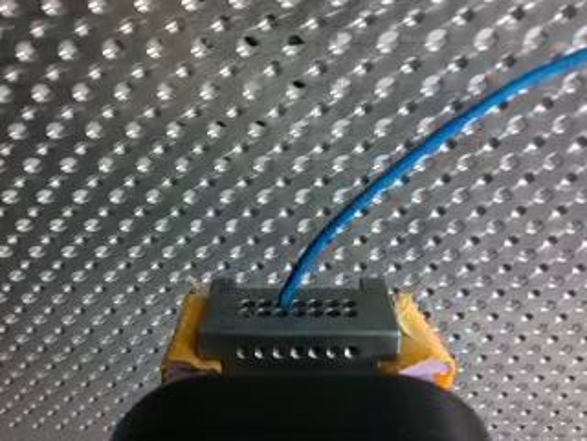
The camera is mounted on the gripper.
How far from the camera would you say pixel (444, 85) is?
Approximately 0.248m.
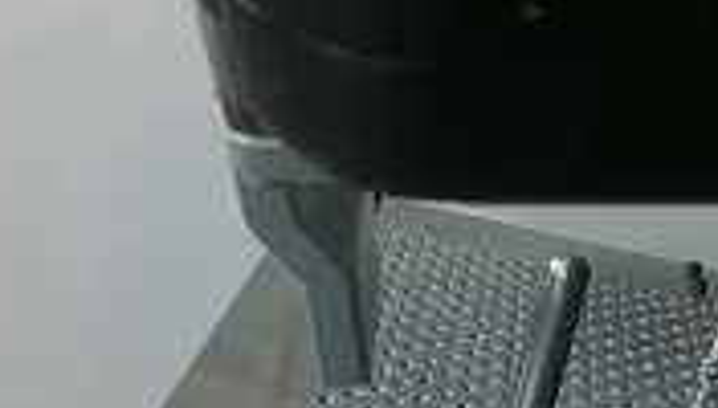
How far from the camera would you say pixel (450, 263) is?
Approximately 0.720m.
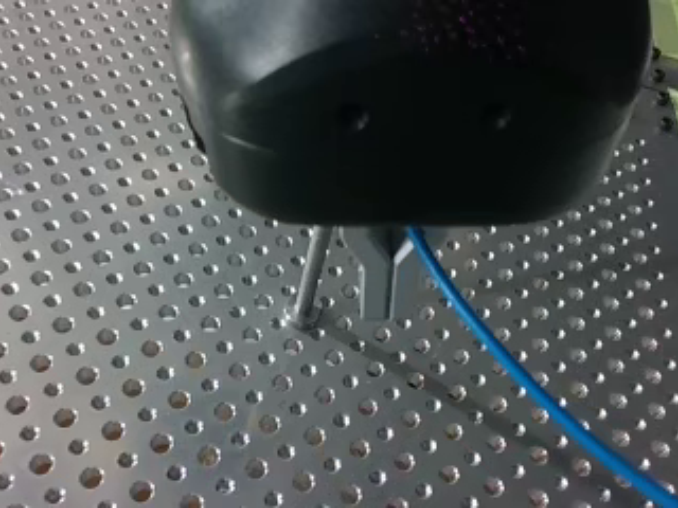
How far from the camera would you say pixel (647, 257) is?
Approximately 0.380m.
